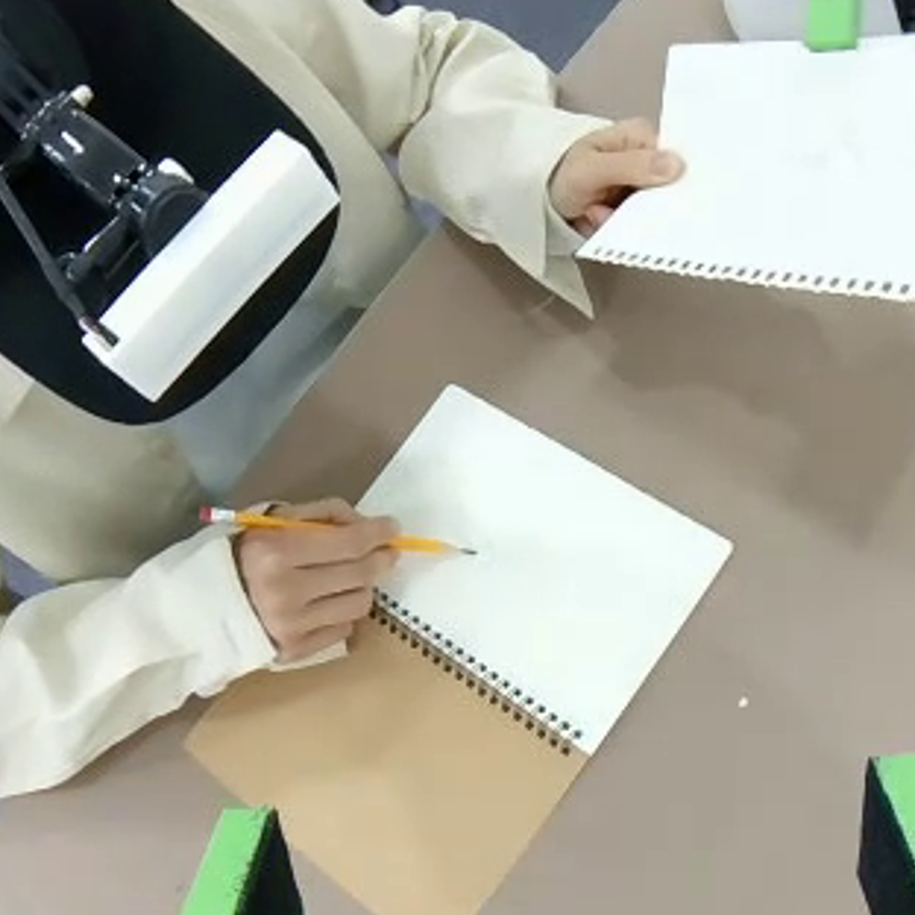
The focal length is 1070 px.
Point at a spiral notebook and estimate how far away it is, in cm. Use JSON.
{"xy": [412, 761], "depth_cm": 57.1}
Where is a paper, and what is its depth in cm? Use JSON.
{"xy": [843, 174], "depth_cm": 44.8}
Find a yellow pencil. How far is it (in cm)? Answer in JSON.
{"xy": [438, 546], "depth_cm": 59.9}
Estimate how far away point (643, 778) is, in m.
0.539
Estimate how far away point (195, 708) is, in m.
0.613
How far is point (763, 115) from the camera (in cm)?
48.8
